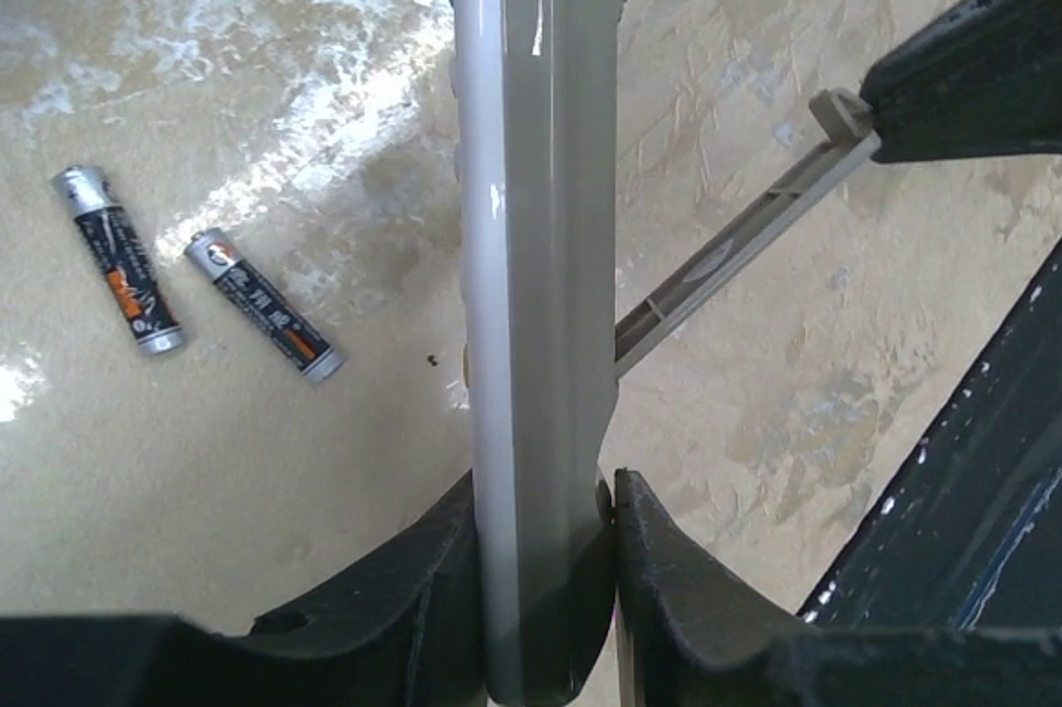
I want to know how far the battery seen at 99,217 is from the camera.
15.2cm
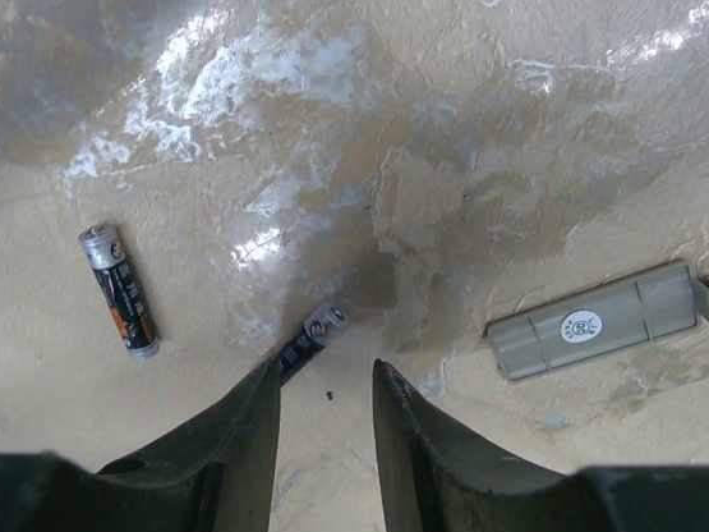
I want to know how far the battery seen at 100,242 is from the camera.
13.7cm
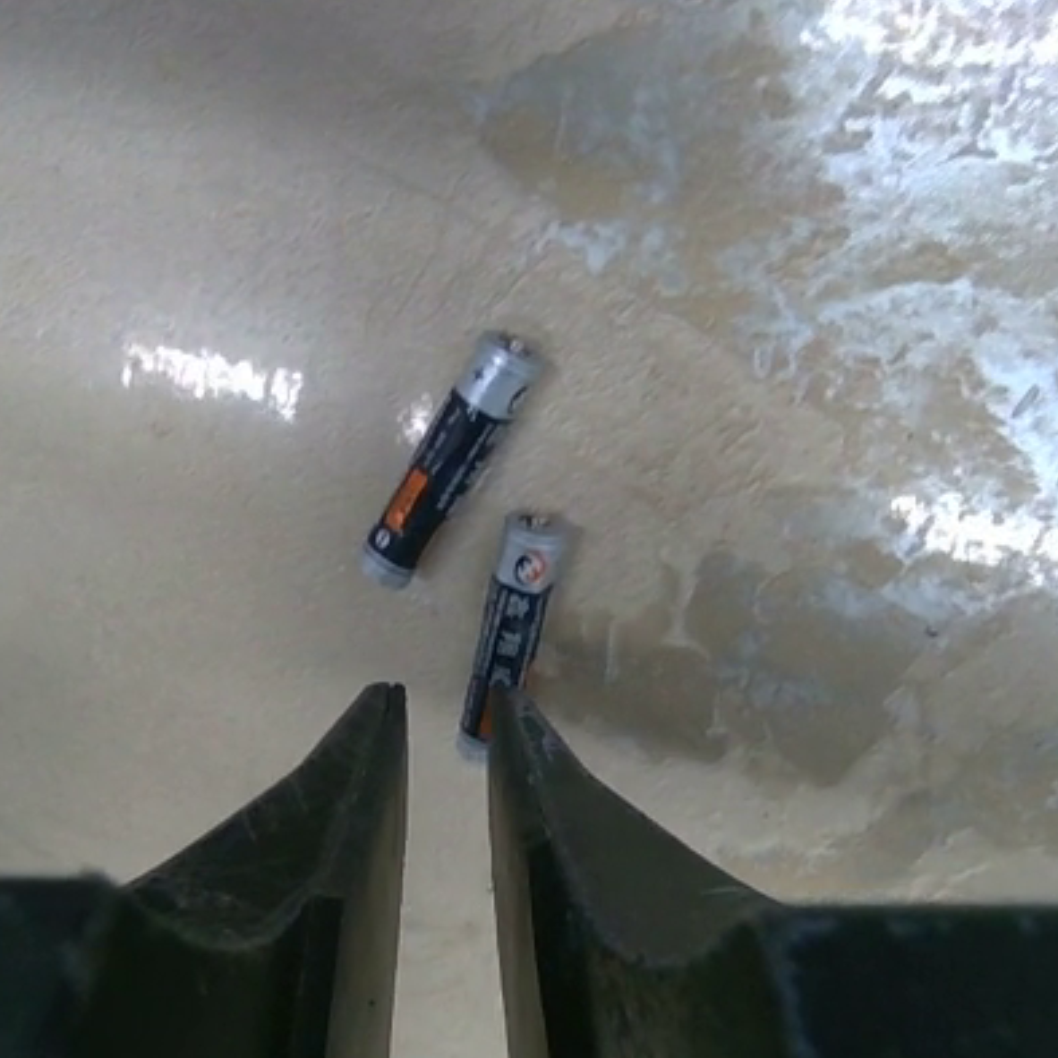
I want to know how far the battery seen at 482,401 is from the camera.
15.0cm
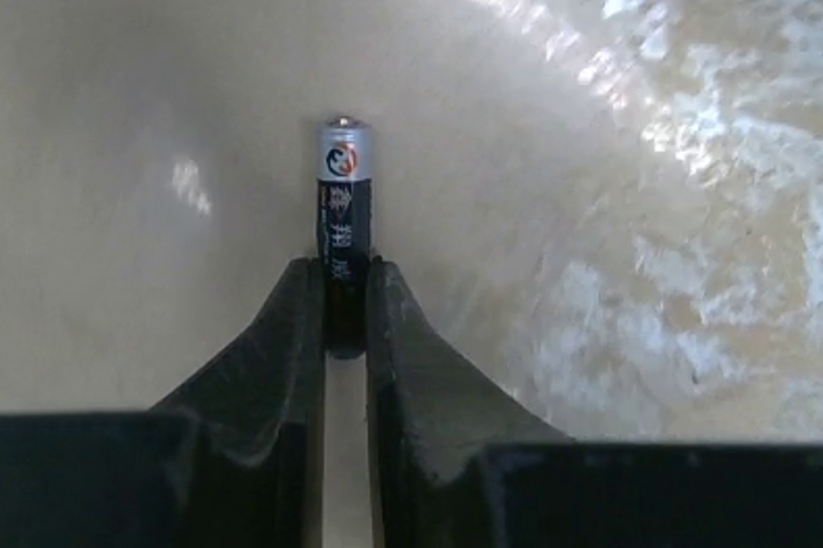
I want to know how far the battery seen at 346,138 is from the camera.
14.1cm
